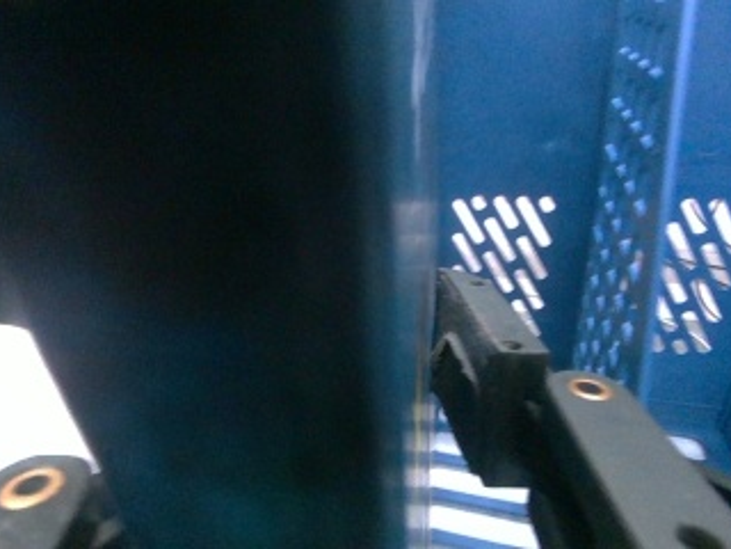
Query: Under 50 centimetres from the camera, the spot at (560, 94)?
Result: Yep
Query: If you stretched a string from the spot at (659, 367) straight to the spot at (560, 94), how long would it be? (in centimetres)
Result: 15.8 centimetres
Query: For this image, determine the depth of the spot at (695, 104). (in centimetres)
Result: 21.8 centimetres
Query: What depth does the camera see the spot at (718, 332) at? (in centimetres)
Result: 26.1 centimetres
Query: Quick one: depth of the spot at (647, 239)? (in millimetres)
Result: 145 millimetres
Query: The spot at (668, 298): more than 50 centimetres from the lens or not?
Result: Nope
